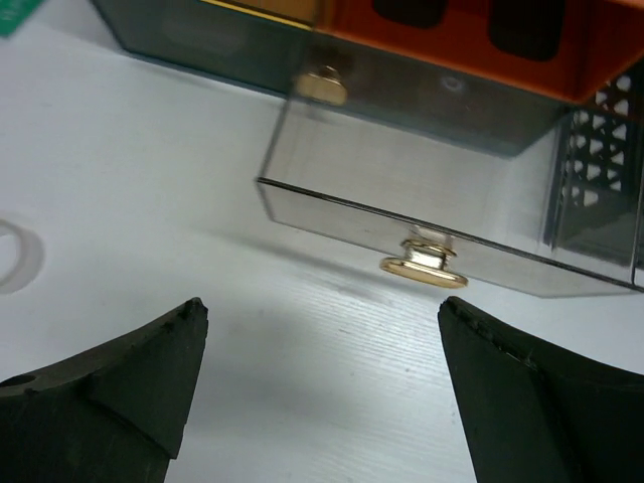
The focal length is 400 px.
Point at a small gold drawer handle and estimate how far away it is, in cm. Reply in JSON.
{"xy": [323, 86], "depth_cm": 26.8}
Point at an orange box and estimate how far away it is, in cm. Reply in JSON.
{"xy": [578, 44], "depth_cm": 23.9}
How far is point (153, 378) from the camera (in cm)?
10.1
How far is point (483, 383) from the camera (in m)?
0.108
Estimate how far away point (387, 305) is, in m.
0.289
